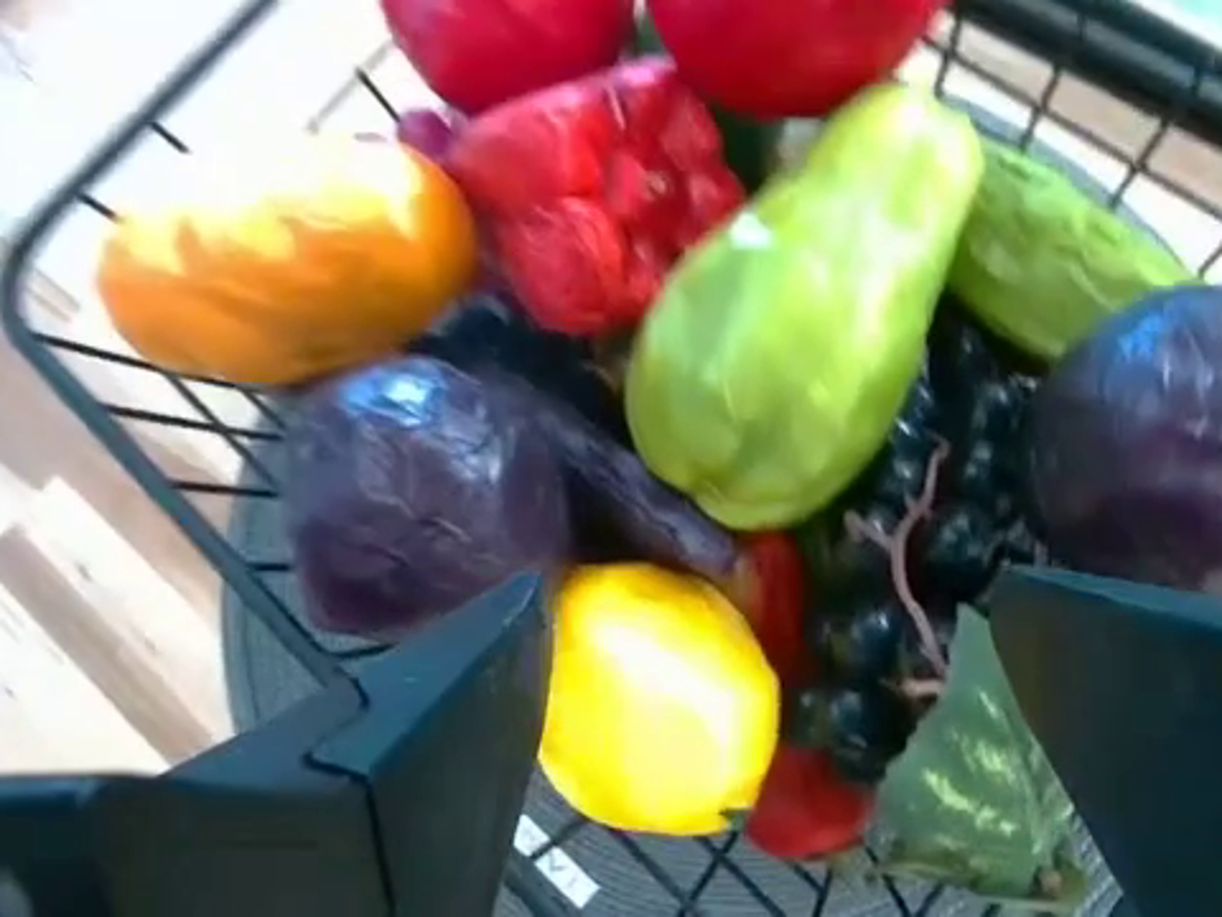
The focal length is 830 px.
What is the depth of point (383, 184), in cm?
19.5
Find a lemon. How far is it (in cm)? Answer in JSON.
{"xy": [645, 701], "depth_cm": 16.6}
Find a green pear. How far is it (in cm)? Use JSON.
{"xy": [800, 322], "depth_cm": 15.9}
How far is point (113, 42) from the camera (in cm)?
38.5
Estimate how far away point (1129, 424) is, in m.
0.147
